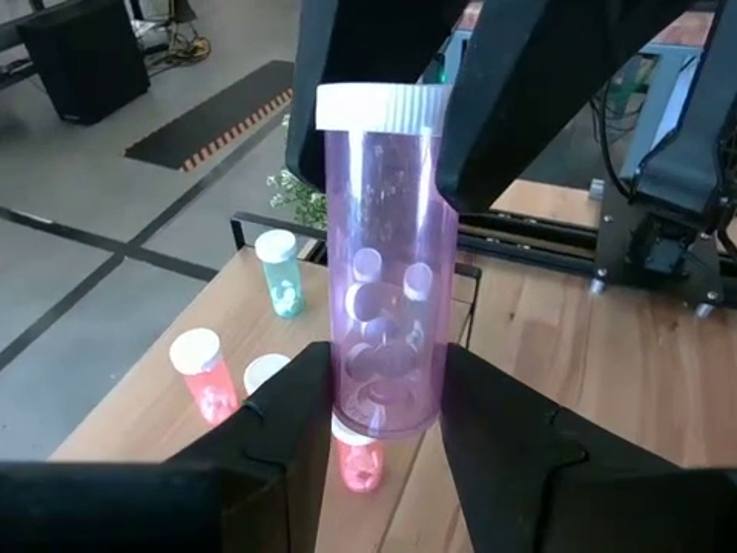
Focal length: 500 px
1. Which object has the greater depth, point x=330, y=389 or point x=289, y=312?
(a) point x=289, y=312
(b) point x=330, y=389
(a)
2. Please report the distance between the lens and the pink medicine bottle at x=383, y=277.
(a) 33.0 centimeters
(b) 4.7 centimeters
(c) 17.2 centimeters
(d) 8.9 centimeters
(d)
3. Could you figure out which of point x=487, y=512 and point x=613, y=275 is farther away?
(a) point x=487, y=512
(b) point x=613, y=275
(b)
4. At what distance from the camera does point x=20, y=278 appear?
(a) 188.1 centimeters
(b) 342.0 centimeters
(c) 103.5 centimeters
(a)
5. What's the camera depth reading for point x=707, y=366?
(a) 11.6 centimeters
(b) 99.7 centimeters
(c) 23.8 centimeters
(d) 48.7 centimeters
(d)
